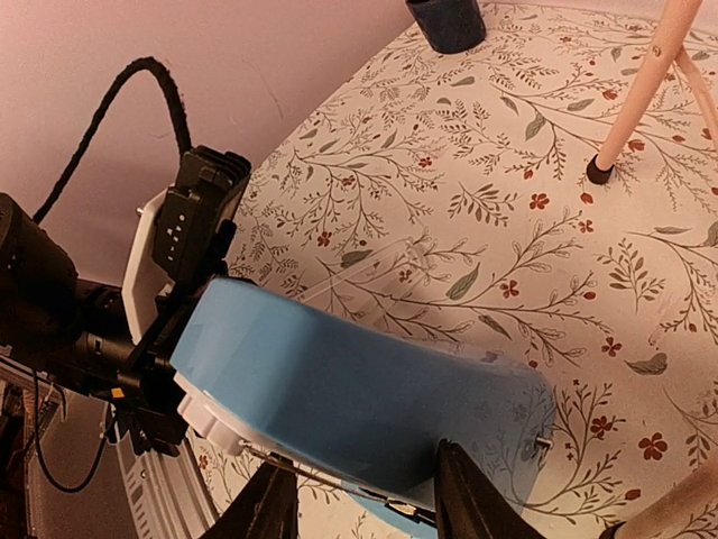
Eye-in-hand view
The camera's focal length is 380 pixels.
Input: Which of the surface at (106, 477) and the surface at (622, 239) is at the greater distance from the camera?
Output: surface at (106, 477)
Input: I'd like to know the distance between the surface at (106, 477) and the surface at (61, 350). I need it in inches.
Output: 13.8
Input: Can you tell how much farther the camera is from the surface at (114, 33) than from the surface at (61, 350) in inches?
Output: 8.6
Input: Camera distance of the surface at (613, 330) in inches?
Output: 8.0
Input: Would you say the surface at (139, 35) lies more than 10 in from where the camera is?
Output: yes
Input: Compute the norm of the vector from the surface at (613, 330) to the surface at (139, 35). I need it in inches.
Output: 24.9
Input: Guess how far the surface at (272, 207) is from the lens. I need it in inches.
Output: 18.4
